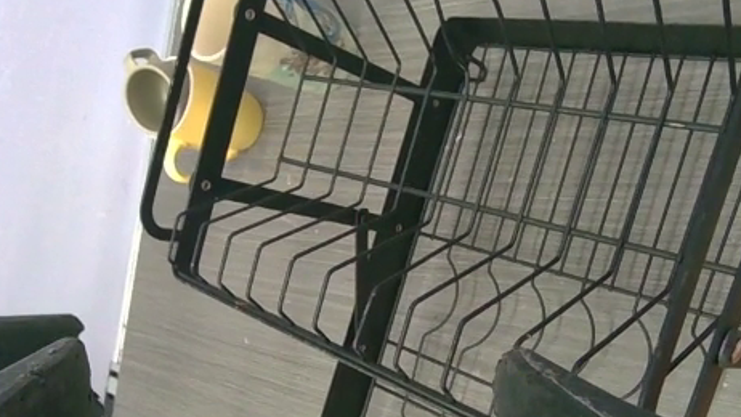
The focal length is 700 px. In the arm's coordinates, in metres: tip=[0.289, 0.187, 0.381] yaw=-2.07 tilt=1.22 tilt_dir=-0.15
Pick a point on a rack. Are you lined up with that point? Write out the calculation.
Rack: pixel (584, 172)
Spot straight below the gripper: (716, 389)
Error right in the image ≈ -0.057 m
Error up in the image ≈ 0.143 m
Image right, in the arm's axes = (cos(yaw), sin(yaw)) = (cos(-2.07), sin(-2.07)) = (-0.479, -0.878)
Image up, in the arm's axes = (-sin(yaw), cos(yaw)) = (0.878, -0.479)
Move = error right × image right + error up × image up = -0.057 × (-0.479, -0.878) + 0.143 × (0.878, -0.479) = (0.153, -0.018) m
Goal = tip + move = (0.289, 0.187) + (0.153, -0.018) = (0.442, 0.169) m
Distance to move = √(0.153² + (-0.018)²) = 0.154 m
Lined up (within 0.02 m)? 0.154 ≥ 0.02, so no
